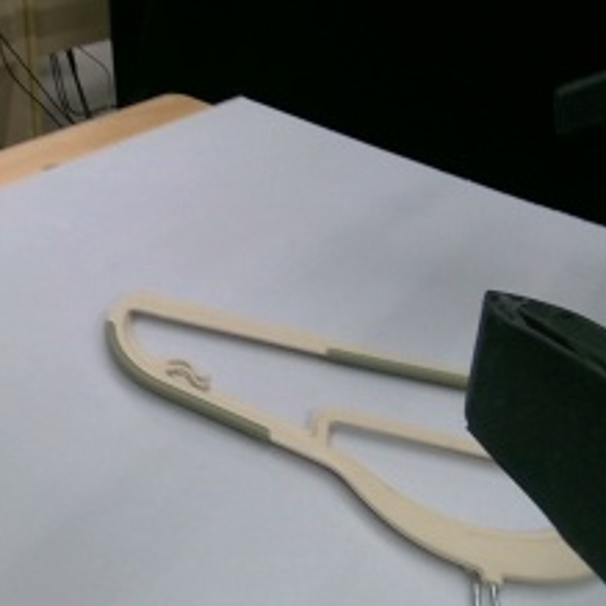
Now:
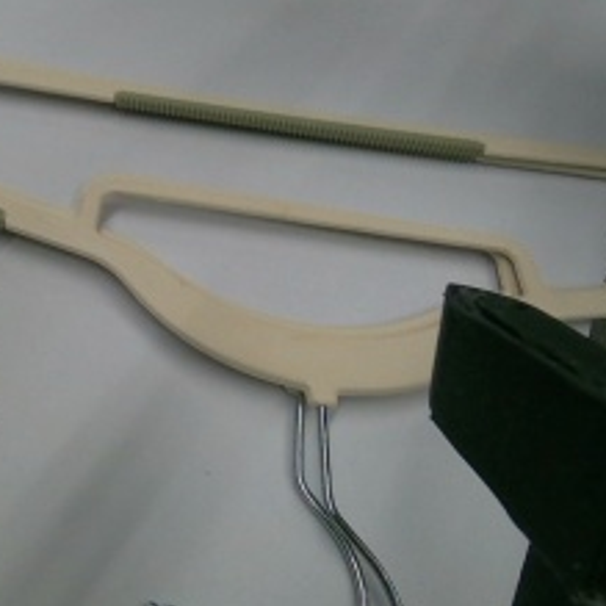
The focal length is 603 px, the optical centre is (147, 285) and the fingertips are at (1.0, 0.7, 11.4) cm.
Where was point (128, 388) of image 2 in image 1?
[359, 558]
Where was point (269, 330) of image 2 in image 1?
[450, 527]
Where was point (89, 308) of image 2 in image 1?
[326, 501]
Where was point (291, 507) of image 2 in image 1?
out of view
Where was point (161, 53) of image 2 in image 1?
[353, 319]
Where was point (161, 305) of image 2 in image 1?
[376, 502]
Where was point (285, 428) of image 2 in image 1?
[466, 599]
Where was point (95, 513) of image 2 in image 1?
out of view
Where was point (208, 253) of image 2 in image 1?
[402, 468]
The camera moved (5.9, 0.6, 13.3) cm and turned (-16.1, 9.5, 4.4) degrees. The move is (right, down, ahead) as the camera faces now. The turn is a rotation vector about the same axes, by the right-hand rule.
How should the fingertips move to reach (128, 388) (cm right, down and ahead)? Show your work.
Same point in image 1: (359, 558)
Lens distortion: small
Without the rotation = (359, 558) rotated by (16.1, -9.5, -4.4) degrees = (252, 354)
Parallax in x = 252 - 128 = 124 px
Pixels from centre = 252 - 147 = 105 px
Depth = (focal length * move right - pixels from centre * move ahead) / parallax = (603 * 5.9 - 105 * 13.3) / 124 = (3557.7 - 1396.5) / 124 = 2161.2 / 124 = 17.4 cm
Right of the camera = (x - centre x) * depth / focal length = (128 - 147) * 17.4 / 603 = -0.5 cm
Down from the camera = (y - centre y) * depth / focal length = (388 - 285) * 17.4 / 603 = 3.0 cm
Offset = (right, down, depth) - fingertips = (-0.5, 3.0, 17.4) - (1.0, 0.7, 11.4) = (-1.5, 2.3, 6.0) cm
Would closing now pinch that exact spot? no
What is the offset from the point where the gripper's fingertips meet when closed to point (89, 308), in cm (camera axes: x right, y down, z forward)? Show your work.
Same point in image 1: (326, 501)
Lens distortion: small
Without the rotation = (326, 501) rotated by (16.1, -9.5, -4.4) degrees = (223, 310)
Parallax in x = 223 - 89 = 134 px
Pixels from centre = 223 - 147 = 76 px
Depth = (focal length * move right - pixels from centre * move ahead) / parallax = (603 * 5.9 - 76 * 13.3) / 134 = (3557.7 - 1010.8) / 134 = 2546.9 / 134 = 19.0 cm
Right of the camera = (x - centre x) * depth / focal length = (89 - 147) * 19.0 / 603 = -1.8 cm
Down from the camera = (y - centre y) * depth / focal length = (308 - 285) * 19.0 / 603 = 0.7 cm
Offset = (right, down, depth) - fingertips = (-1.8, 0.7, 19.0) - (1.0, 0.7, 11.4) = (-2.8, 0.0, 7.6) cm
Would closing now pinch that exact spot? no
